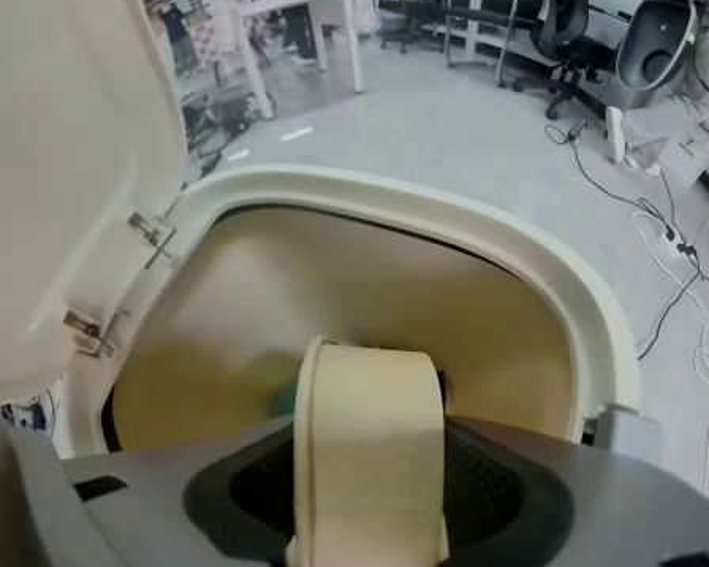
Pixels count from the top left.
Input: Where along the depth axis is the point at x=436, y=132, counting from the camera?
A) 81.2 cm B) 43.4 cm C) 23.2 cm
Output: A) 81.2 cm
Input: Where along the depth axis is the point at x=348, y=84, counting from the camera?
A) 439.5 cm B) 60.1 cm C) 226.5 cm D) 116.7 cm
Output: D) 116.7 cm
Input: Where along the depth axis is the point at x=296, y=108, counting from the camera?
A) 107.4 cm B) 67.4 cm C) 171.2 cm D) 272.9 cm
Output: A) 107.4 cm
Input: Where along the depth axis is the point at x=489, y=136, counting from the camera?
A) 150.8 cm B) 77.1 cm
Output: B) 77.1 cm
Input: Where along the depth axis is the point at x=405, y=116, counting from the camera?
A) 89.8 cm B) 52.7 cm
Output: A) 89.8 cm
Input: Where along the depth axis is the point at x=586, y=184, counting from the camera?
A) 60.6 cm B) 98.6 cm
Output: A) 60.6 cm
